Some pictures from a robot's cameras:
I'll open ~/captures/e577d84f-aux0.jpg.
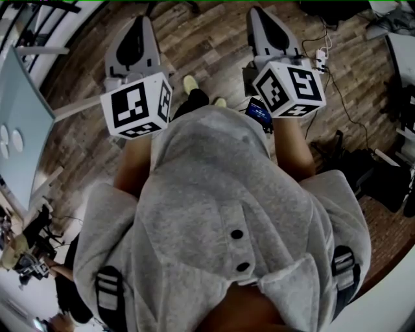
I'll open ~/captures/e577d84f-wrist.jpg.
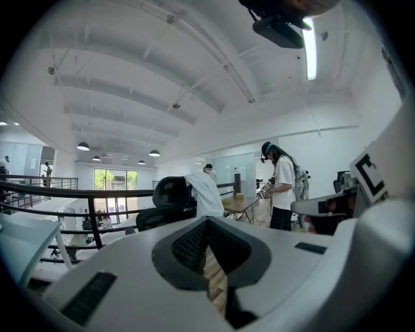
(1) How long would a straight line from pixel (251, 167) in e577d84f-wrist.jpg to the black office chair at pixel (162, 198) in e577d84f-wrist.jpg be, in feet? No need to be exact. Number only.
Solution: 14
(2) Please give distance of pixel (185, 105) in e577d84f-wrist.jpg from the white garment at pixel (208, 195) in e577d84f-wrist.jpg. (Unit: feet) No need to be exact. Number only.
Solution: 12
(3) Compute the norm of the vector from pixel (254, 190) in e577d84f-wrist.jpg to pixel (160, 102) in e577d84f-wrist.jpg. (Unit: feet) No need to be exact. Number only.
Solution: 17
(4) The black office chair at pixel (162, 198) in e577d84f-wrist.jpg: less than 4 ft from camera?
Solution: yep
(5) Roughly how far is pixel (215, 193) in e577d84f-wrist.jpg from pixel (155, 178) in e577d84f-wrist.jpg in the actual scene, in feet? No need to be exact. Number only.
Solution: 23
